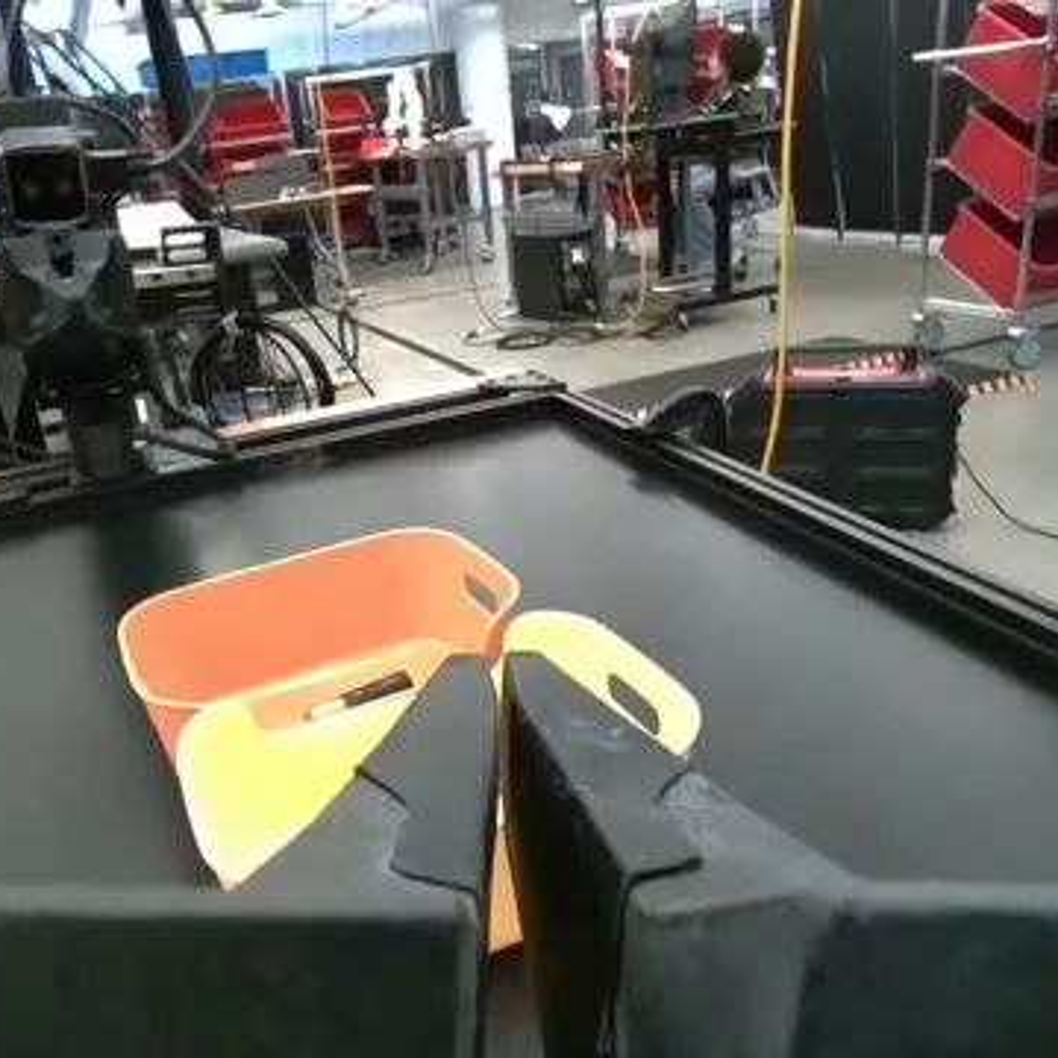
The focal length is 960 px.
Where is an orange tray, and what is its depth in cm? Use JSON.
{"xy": [295, 630], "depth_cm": 43.4}
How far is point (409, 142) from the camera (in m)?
4.210
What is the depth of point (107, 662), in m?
0.483
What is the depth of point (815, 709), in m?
0.372
